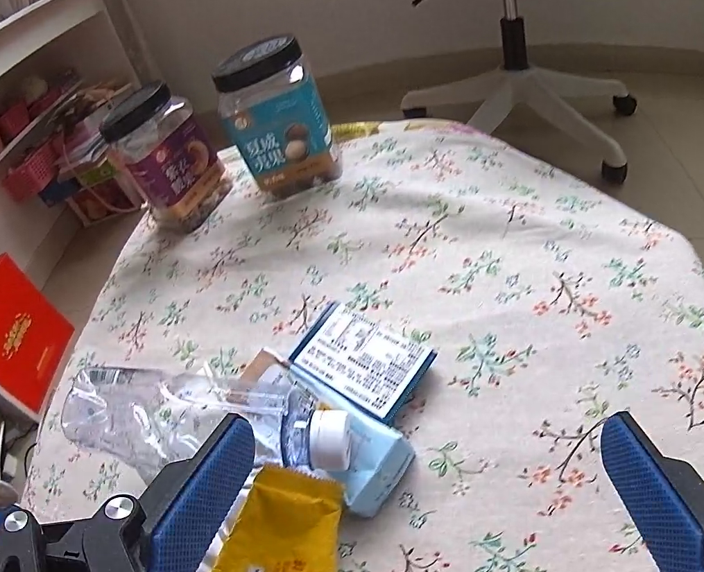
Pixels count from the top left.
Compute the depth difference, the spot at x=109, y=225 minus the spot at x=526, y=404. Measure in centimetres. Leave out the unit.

101.7

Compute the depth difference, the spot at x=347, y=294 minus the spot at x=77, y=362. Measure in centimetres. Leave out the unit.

-6.2

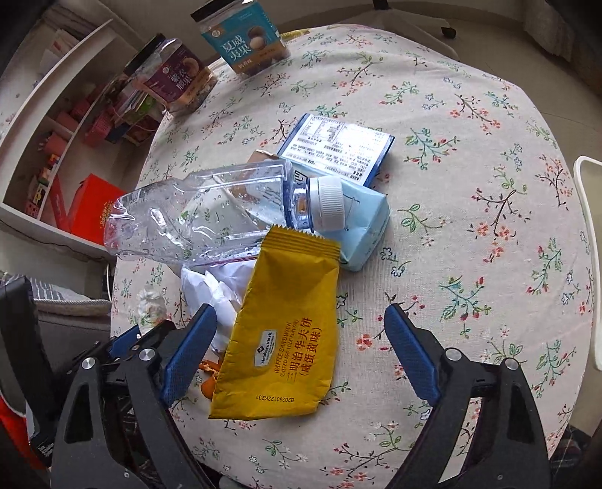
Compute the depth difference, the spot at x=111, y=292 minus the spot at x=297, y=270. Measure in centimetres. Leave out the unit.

55.4

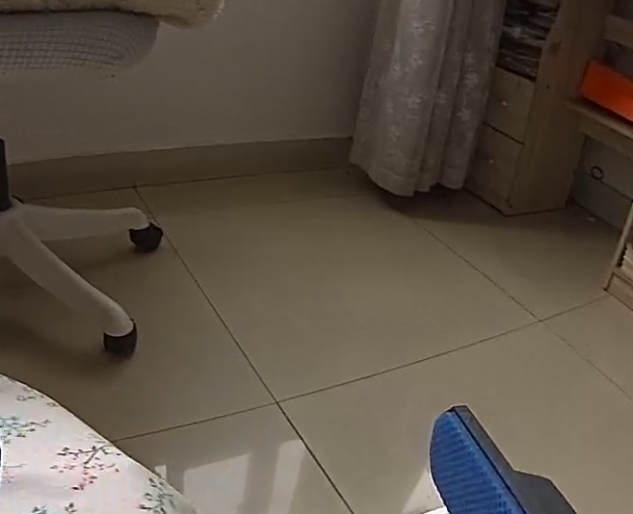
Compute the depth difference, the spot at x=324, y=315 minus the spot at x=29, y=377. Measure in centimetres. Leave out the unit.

27.3

